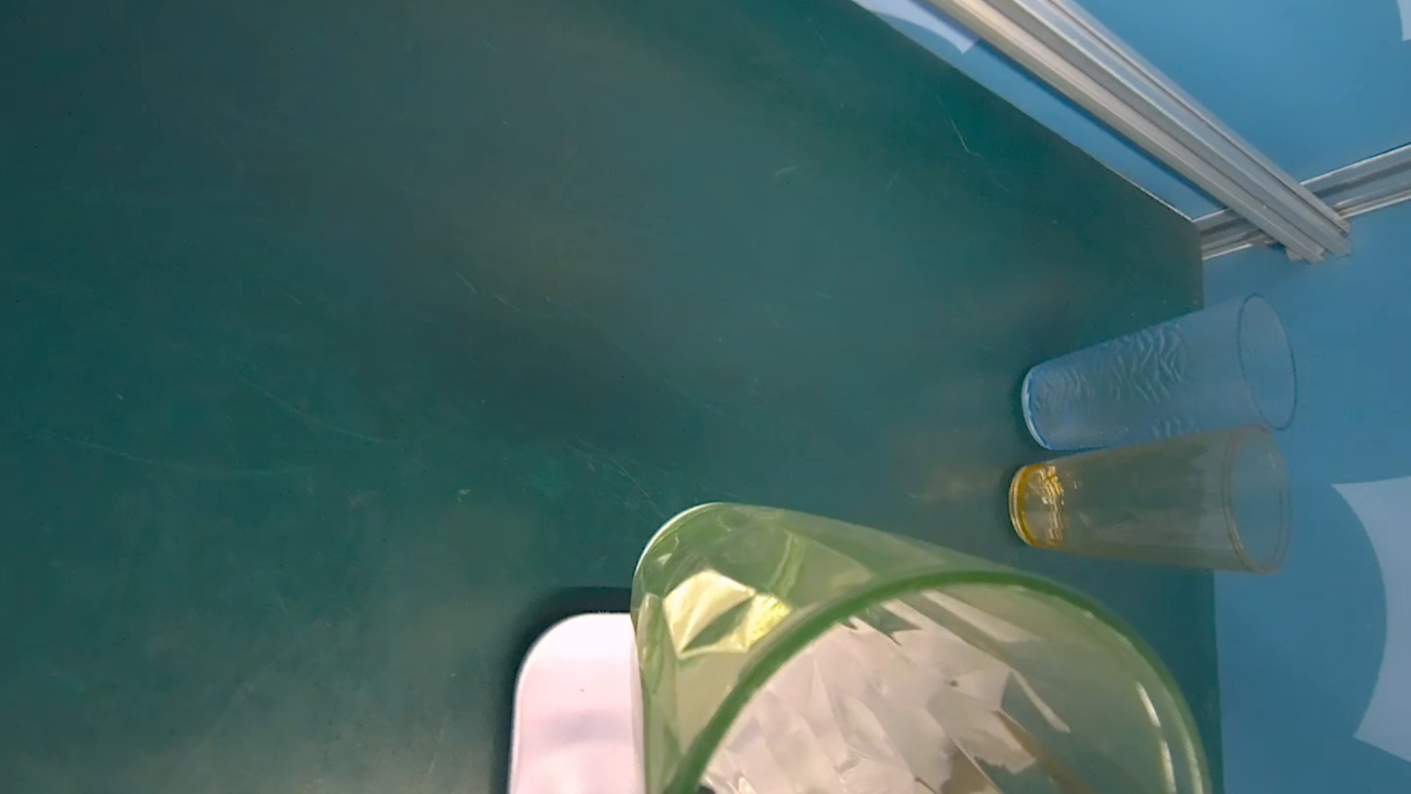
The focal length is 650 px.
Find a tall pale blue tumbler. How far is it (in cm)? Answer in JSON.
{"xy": [1200, 373], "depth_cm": 40.3}
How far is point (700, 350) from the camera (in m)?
0.365
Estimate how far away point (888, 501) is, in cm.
42.9
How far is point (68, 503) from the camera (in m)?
0.231
